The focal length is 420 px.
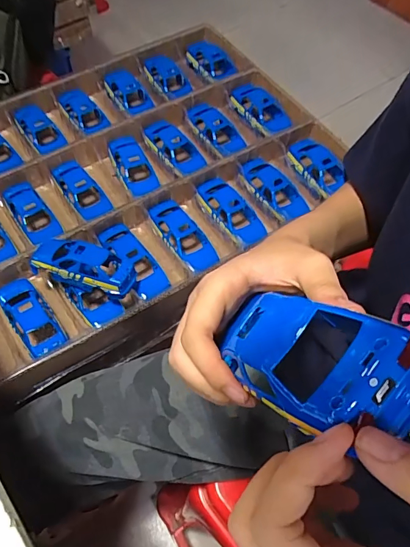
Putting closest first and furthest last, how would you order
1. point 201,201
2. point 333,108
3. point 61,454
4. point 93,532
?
point 61,454 < point 201,201 < point 93,532 < point 333,108

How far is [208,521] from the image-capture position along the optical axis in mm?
505

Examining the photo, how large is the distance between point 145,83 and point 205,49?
120 millimetres

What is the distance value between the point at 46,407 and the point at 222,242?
327 mm

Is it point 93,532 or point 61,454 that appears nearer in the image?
point 61,454

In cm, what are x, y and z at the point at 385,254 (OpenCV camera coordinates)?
(12.7, -0.9, 31.6)

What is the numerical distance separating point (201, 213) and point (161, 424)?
0.328 metres

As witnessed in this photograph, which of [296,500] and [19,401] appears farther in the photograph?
[19,401]

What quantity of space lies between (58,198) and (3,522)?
0.516 metres

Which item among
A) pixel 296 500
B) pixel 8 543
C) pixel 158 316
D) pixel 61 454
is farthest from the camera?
pixel 158 316

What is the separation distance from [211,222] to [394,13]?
1.803 metres

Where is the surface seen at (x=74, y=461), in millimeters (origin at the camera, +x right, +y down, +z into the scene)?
(-148, 212, 425)

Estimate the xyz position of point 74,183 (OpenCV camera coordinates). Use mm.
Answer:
(-193, -122, 630)

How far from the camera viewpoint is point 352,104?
1.707 m

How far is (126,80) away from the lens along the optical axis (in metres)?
0.773

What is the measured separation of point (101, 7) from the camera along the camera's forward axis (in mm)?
1969

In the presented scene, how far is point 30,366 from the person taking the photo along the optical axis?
45.3 cm

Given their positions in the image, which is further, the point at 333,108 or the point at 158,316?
the point at 333,108

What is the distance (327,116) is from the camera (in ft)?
5.413

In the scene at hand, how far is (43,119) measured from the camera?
72.3cm

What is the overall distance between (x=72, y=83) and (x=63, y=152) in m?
0.172

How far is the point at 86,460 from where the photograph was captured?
428 mm

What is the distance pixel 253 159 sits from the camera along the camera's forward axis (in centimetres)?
68.5
